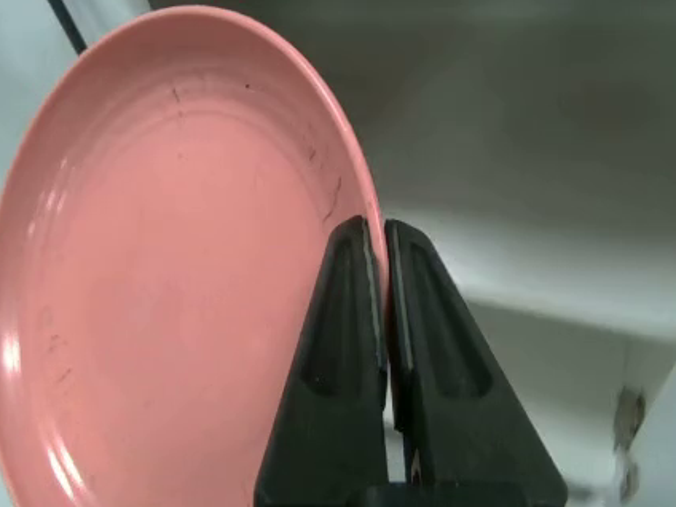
Operator: Would you say the pink plate at (x=165, y=268) sits under 10cm away from the camera?
Robot: No.
Operator: How much farther from the camera is pixel (x=504, y=112) than pixel (x=247, y=82)? Tell me briefly.
Robot: The difference in camera distance, pixel (x=504, y=112) minus pixel (x=247, y=82), is 42.1cm.
Operator: which is nearer, pixel (x=62, y=35) or pixel (x=58, y=166)
Tell me briefly.
Robot: For pixel (x=62, y=35) versus pixel (x=58, y=166), closer to the camera is pixel (x=58, y=166).
Operator: Taking pixel (x=349, y=244) as the reference, how far behind it is pixel (x=549, y=123) in depth? Tell me briefly.
Robot: Depth-wise, pixel (x=549, y=123) exceeds pixel (x=349, y=244) by 43.3cm.
Operator: From the camera, how far is pixel (x=426, y=176)? Tell me briefly.
Robot: Pixel (x=426, y=176) sits 51.8cm from the camera.
